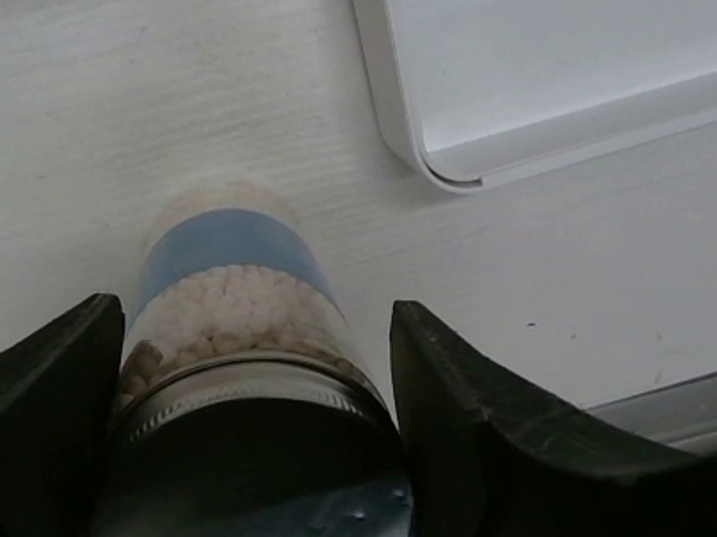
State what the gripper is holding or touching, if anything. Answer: A clear container with a metal lid is between the gripper's fingers, though it isn't clear whether they are gripping it.
The point at (369,207) — depth, in m? Leave out the unit. Answer: 0.262
Give the depth of the spot seen at (242,338) relative to the camera. In m, please. Leave out the unit. Answer: 0.132
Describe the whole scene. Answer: Two dark gripper fingers are on either side of a clear container with a shiny metal lid, a blue band and small pale pellets inside. It stands on a whitish surface with a few dark specks. Part of a white, shallow tray with a raised rim is visible at the upper right.
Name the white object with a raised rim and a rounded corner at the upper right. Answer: A shallow white tray or box lid
Compare the point at (552,384) with the point at (436,408): which one is closer to the camera? Answer: point at (436,408)
